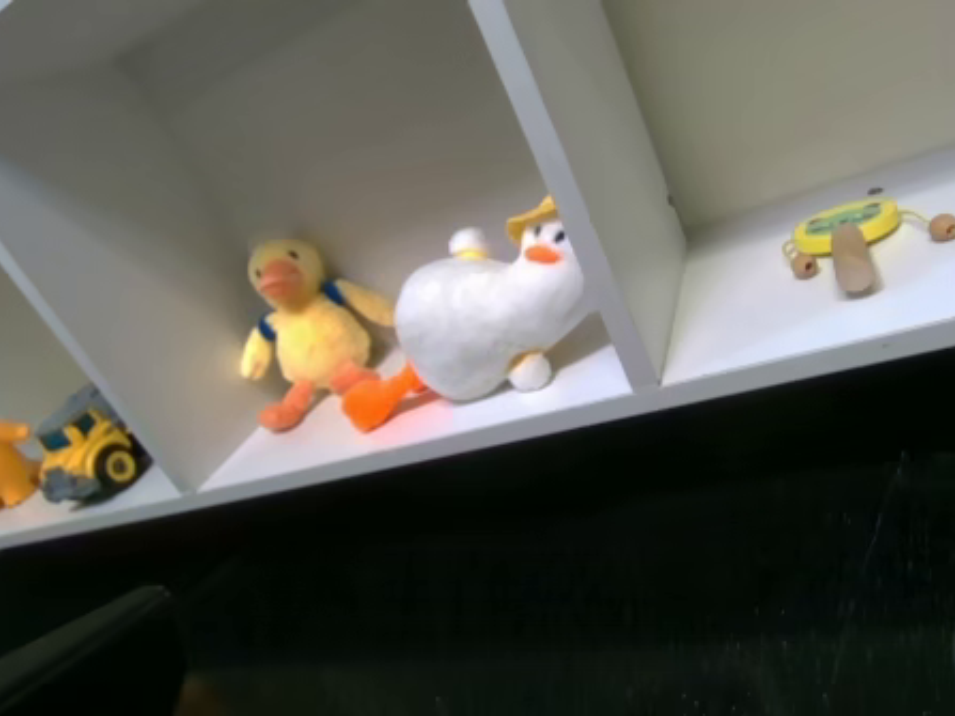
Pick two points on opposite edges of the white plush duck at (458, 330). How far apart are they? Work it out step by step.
Actual size ≈ 7.3 cm
Edge pixels: (432, 263), (484, 394)
Size in the image = √((484 - 432)² + (394 - 263)²) = 141 px
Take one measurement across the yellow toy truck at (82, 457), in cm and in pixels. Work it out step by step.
Actual size ≈ 7.2 cm
Edge pixels: (52, 416), (110, 495)
Size in the image = √((110 - 52)² + (495 - 416)²) = 98 px
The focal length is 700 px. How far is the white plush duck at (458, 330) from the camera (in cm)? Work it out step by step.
Depth = focal length × actual size / size in the image = 700 × 7.3 / 141 = 36.2 cm
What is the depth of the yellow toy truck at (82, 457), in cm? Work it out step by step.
Depth = focal length × actual size / size in the image = 700 × 7.2 / 98 = 51.4 cm
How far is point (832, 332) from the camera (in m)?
0.289
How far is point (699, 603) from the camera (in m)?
0.313
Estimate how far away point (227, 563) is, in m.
0.552
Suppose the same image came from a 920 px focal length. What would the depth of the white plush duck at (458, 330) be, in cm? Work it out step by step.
Depth = focal length × actual size / size in the image = 920 × 7.3 / 141 = 47.6 cm
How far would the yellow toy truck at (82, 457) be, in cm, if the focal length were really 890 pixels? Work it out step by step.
Depth = focal length × actual size / size in the image = 890 × 7.2 / 98 = 65.4 cm
